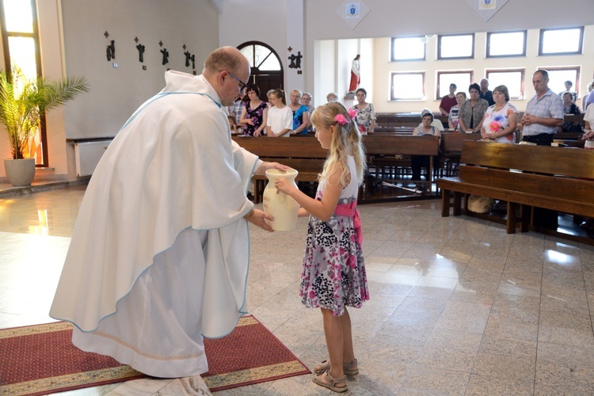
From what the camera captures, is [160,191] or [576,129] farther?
[576,129]

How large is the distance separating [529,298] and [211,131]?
254cm

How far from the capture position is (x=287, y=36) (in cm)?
1140

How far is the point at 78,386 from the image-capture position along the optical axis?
2.66 m

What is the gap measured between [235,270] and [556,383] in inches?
61.6

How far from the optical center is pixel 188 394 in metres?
2.54

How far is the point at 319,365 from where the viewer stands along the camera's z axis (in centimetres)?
274

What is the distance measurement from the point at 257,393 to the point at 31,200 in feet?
22.5

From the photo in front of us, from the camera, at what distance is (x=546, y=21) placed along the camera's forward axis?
967 cm

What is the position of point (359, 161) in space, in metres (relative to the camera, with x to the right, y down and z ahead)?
(0.29, -0.17, 2.67)

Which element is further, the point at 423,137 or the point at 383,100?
the point at 383,100

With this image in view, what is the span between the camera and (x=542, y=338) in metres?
3.17

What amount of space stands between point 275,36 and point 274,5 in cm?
62

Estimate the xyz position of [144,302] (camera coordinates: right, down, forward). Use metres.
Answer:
(-0.67, 0.46, 2.52)

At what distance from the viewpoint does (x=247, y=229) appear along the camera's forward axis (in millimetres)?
2668

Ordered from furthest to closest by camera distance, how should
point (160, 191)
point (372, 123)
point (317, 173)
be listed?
point (372, 123) > point (317, 173) > point (160, 191)

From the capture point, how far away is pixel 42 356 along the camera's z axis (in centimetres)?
298

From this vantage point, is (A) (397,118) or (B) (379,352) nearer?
(B) (379,352)

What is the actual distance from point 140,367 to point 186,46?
10885 millimetres

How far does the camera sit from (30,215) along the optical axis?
23.2 ft

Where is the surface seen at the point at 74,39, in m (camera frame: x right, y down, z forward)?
(-3.74, -2.66, 9.70)

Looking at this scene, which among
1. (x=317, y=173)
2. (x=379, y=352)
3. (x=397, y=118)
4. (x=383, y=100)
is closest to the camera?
(x=379, y=352)

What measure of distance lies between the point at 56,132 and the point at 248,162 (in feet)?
26.3
